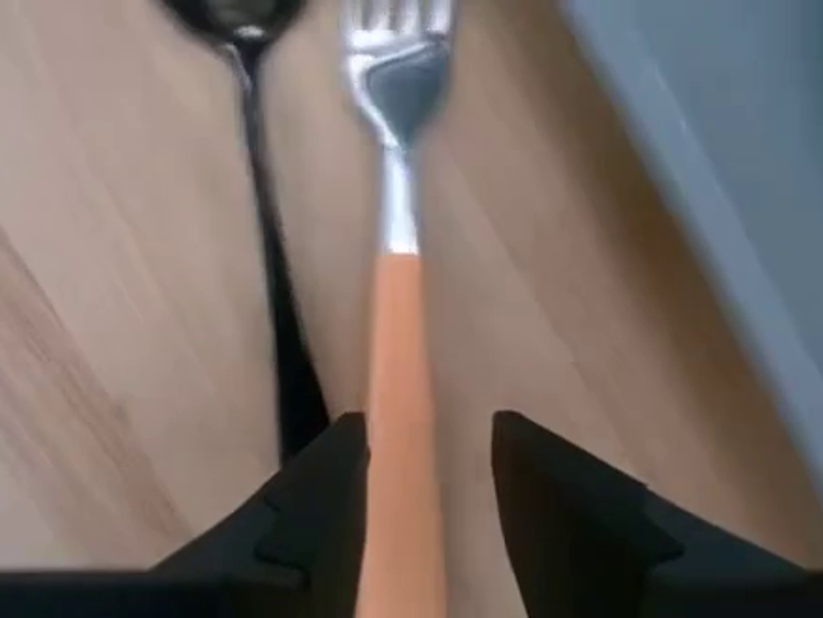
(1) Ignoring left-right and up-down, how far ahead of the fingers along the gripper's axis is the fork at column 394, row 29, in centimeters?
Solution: The fork at column 394, row 29 is 4.8cm ahead.
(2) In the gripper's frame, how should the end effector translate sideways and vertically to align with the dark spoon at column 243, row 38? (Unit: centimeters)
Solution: Go 3.9cm to the left and 6.9cm up.
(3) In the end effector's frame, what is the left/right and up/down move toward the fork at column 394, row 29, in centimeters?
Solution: Shift 0.8cm to the left and 7.1cm up.
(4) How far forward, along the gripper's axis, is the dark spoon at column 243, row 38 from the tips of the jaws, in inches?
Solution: 1.8in from the fingertips.
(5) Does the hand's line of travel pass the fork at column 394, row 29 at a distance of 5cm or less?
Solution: No
